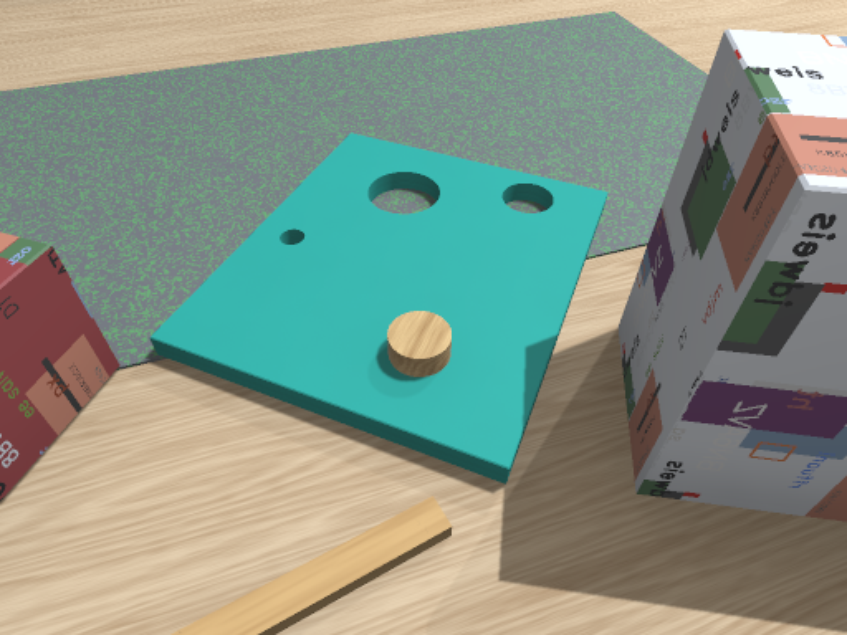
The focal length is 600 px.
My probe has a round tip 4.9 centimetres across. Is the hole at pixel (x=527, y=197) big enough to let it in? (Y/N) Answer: N
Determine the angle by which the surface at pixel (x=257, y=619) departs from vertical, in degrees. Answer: roughly 90 degrees
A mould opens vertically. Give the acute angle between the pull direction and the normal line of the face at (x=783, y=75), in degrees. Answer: roughly 0 degrees
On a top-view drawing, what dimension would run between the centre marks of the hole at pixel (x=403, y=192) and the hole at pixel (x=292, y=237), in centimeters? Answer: roughly 6.8 centimetres
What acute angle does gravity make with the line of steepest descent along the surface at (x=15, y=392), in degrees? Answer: roughly 0 degrees
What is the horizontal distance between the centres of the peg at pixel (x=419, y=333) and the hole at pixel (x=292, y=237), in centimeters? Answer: roughly 9.9 centimetres
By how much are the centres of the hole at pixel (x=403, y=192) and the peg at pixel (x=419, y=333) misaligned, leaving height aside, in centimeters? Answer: roughly 11.5 centimetres
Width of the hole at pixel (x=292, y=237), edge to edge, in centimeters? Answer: roughly 1.2 centimetres
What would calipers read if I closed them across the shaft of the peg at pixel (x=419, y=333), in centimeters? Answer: roughly 2.6 centimetres
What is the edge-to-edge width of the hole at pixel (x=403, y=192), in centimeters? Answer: roughly 4.0 centimetres
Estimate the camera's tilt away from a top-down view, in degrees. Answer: roughly 44 degrees
